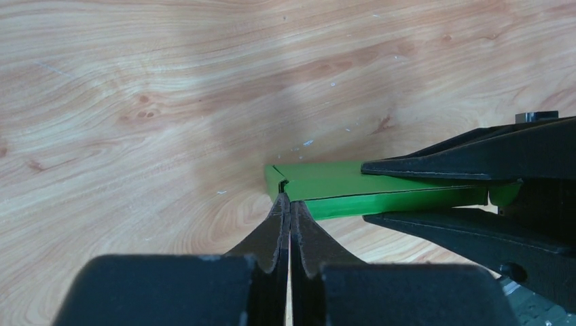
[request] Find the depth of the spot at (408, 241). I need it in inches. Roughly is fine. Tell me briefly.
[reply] The spot at (408, 241) lies at roughly 11 inches from the camera.
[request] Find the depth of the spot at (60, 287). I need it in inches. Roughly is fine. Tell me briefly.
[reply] The spot at (60, 287) lies at roughly 8 inches from the camera.
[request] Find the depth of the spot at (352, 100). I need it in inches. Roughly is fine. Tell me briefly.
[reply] The spot at (352, 100) lies at roughly 10 inches from the camera.
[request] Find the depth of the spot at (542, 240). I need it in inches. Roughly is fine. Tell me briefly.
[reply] The spot at (542, 240) lies at roughly 5 inches from the camera.
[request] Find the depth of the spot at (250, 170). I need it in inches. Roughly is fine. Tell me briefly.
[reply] The spot at (250, 170) lies at roughly 9 inches from the camera.
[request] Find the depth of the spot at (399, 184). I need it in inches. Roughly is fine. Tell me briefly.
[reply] The spot at (399, 184) lies at roughly 6 inches from the camera.
